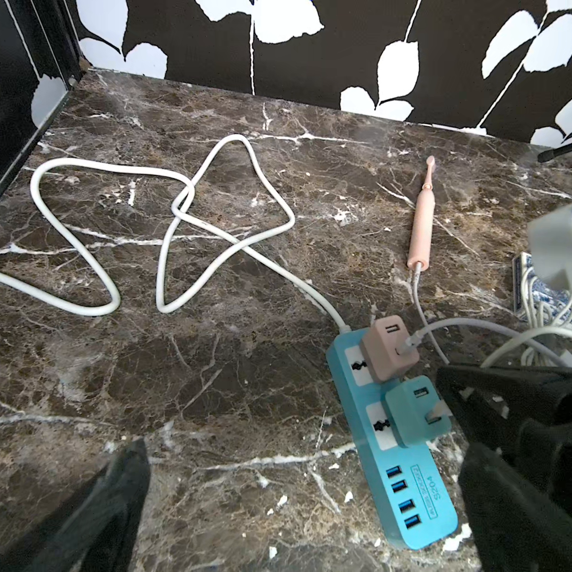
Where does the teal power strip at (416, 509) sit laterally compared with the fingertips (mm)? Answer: right by 88 mm
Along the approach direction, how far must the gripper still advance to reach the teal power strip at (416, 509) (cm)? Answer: around 7.7 cm
